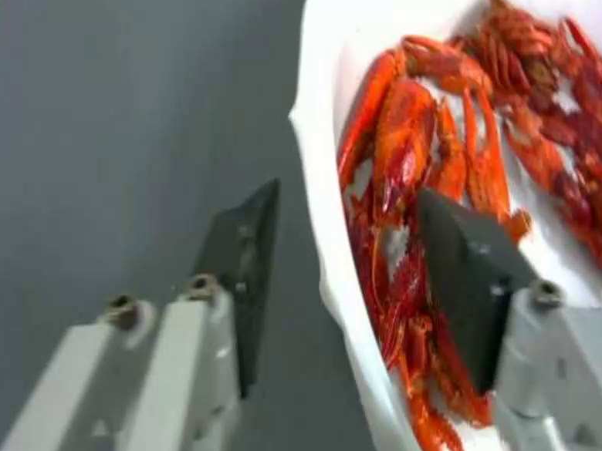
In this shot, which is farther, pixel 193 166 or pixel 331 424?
pixel 193 166

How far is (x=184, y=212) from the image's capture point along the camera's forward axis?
0.175 meters

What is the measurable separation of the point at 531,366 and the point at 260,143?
14.2cm

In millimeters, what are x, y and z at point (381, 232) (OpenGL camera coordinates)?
(32, -2, -147)

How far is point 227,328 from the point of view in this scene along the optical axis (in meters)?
0.086

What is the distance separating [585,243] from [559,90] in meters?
0.058

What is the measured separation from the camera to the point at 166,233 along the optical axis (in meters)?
0.171

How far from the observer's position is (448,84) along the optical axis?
0.571 feet

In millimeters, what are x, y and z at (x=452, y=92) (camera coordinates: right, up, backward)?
(73, 48, -176)

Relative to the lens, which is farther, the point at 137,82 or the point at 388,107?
the point at 137,82

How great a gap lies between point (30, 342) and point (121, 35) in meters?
0.120

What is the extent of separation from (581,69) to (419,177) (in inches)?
4.08

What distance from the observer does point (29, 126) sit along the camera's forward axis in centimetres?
17.6

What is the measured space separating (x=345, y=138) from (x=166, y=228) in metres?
0.086

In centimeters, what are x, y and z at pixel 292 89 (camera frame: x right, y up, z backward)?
(-0.4, 5.5, -20.2)

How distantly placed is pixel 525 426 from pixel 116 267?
15.4 centimetres

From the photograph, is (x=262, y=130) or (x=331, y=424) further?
(x=262, y=130)

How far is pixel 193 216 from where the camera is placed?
175mm

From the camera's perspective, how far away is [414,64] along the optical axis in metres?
0.171

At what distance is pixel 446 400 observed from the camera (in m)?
0.140

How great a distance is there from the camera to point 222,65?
0.661 ft
